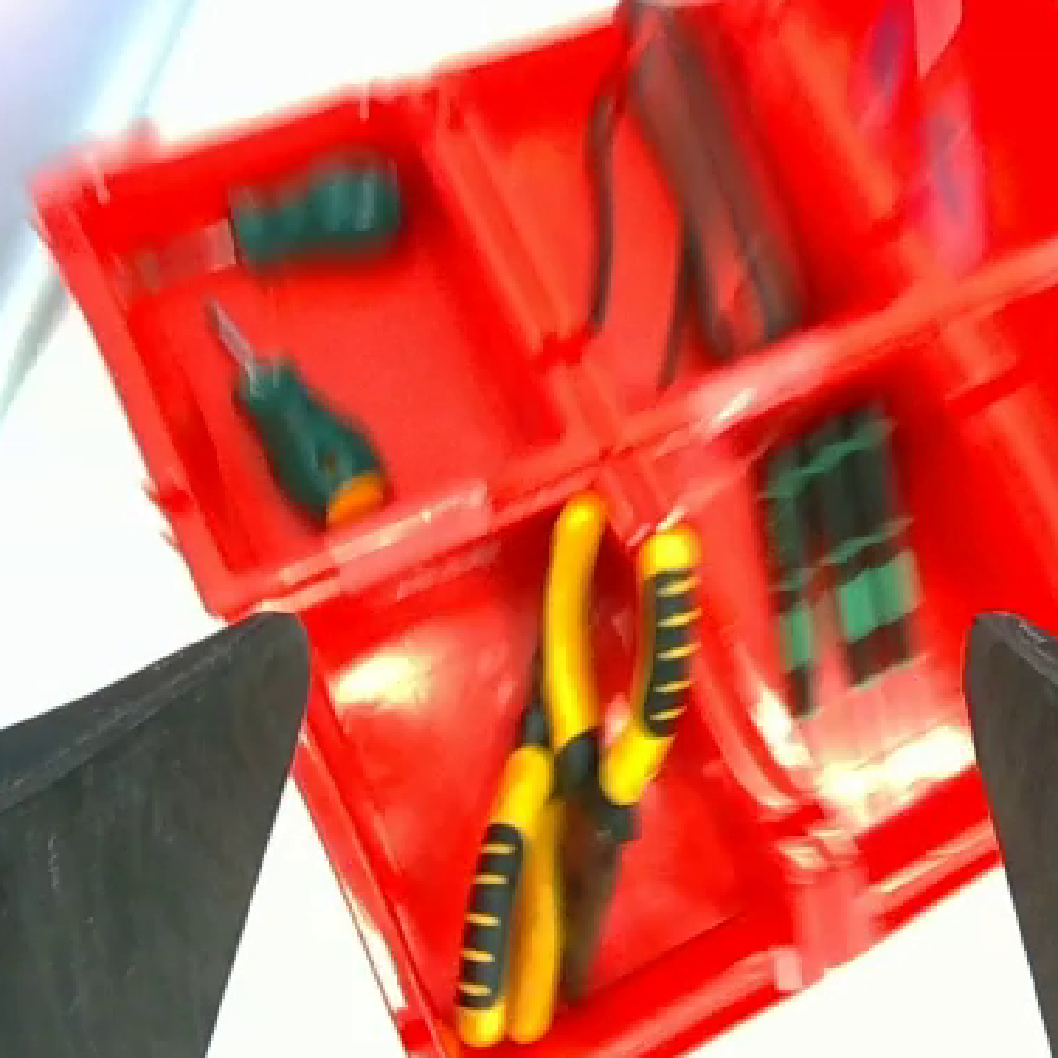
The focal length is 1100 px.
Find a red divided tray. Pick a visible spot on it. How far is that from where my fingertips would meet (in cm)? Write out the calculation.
Where the fingertips would meet: at (630, 637), depth ≈ 14.9 cm
Red divided tray: at (665, 1020), depth ≈ 32.5 cm
Forward = object depth - fingertip depth = 32.5 - 14.9 = 17.6 cm
Right of the fingertips ≈ 0.3 cm
Down from the fingertips ≈ 13.3 cm
Straight-line distance = √(forward² + right² + down²) = √(17.6² + 0.3² + 13.3²) = 22.1 cm
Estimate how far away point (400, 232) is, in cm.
39.8
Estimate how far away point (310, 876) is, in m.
0.36
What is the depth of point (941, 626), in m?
0.41
